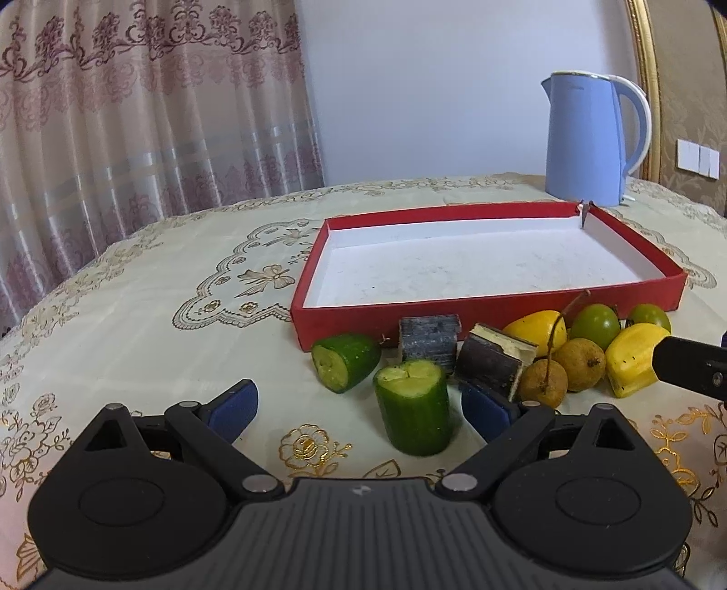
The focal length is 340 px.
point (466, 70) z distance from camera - 94 cm
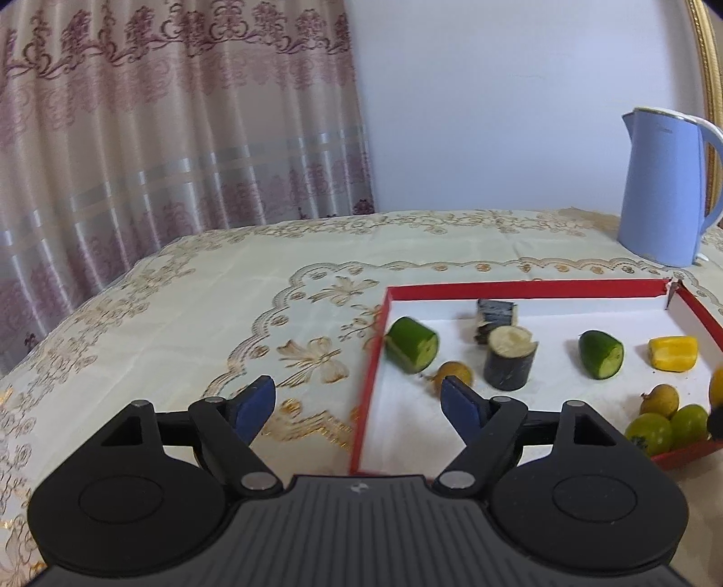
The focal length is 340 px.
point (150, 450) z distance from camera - 6 cm
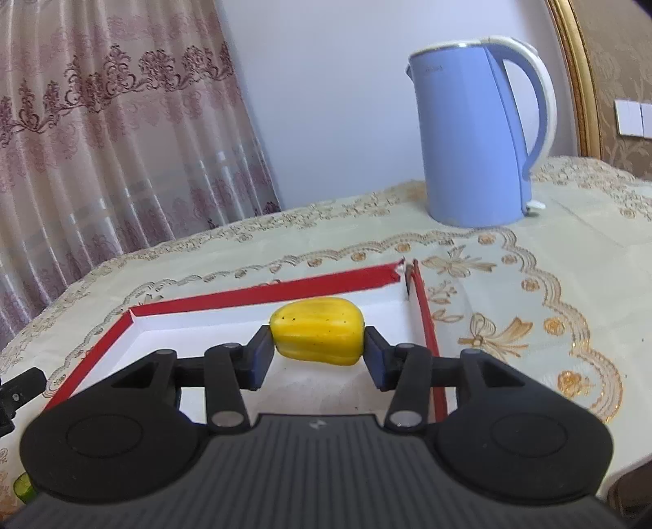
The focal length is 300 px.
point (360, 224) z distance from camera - 45 cm
